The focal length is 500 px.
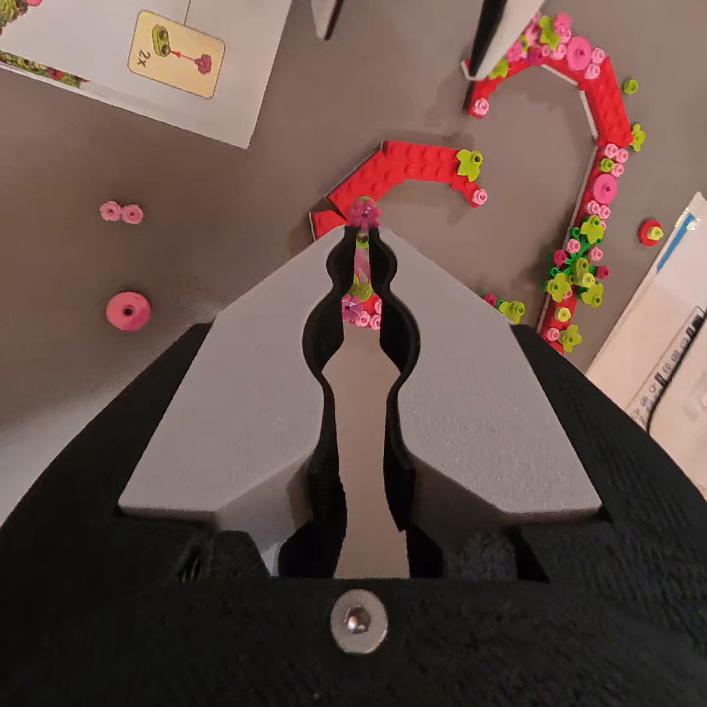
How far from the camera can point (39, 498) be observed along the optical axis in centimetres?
7.1

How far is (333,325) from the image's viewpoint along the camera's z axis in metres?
0.109

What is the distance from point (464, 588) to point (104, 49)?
0.214 meters

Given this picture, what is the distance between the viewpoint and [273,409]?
81 millimetres

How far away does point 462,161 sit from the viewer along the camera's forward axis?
0.229 m

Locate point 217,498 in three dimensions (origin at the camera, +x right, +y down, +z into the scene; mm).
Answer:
(-18, 18, 70)

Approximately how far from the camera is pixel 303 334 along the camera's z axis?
0.094 metres

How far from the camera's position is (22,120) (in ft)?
0.583

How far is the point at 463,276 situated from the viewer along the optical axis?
0.261 m

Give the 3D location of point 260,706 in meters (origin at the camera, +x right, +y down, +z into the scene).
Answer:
(-0.008, 0.031, 0.050)

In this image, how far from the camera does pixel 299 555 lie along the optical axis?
0.276 m

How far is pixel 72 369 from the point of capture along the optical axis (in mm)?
213

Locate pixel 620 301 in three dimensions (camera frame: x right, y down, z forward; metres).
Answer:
(0.165, -0.034, 0.303)

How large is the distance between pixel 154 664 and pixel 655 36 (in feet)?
1.143
